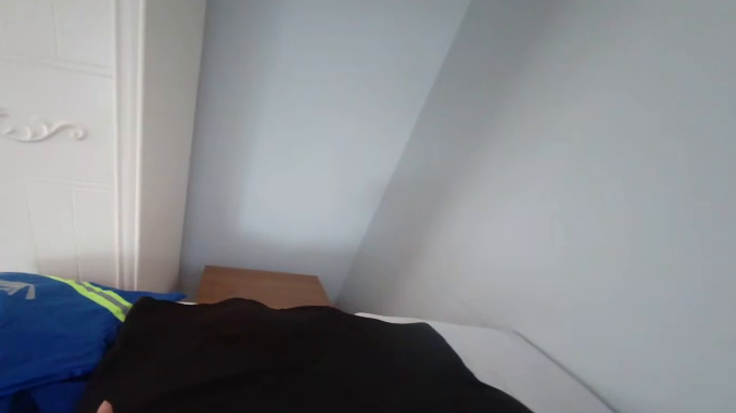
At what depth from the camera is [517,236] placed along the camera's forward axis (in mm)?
833

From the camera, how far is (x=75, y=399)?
0.785 ft

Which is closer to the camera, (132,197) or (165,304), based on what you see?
(165,304)

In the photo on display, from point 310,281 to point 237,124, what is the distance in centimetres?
84.0

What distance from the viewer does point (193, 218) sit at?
124.6 centimetres

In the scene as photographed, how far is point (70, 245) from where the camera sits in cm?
55.8

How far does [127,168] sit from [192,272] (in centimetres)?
87.8

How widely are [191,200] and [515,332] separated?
1140mm

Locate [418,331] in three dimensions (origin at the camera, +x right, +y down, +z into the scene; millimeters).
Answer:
(86, 286, 598)

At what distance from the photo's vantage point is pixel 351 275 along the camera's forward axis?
1480 millimetres

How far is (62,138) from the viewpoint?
50.6 cm

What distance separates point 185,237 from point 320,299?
64.3 centimetres

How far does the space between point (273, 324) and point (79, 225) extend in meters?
0.484

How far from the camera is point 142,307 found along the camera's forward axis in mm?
414

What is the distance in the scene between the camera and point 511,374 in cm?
54.9

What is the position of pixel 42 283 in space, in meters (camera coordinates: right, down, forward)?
(-0.487, 0.146, 0.379)

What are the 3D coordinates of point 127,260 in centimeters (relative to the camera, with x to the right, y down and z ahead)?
(-51.0, 14.4, 61.1)

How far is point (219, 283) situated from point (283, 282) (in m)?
0.260

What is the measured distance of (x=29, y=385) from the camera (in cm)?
20.9
